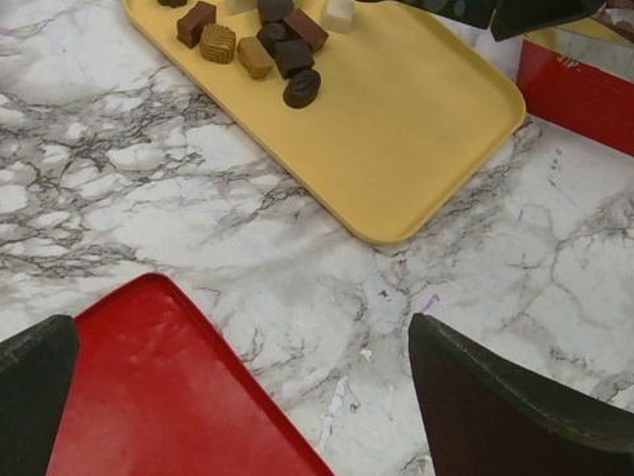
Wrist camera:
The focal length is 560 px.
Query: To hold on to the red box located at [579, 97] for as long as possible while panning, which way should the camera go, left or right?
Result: Right
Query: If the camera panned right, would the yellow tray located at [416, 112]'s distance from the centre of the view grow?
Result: No
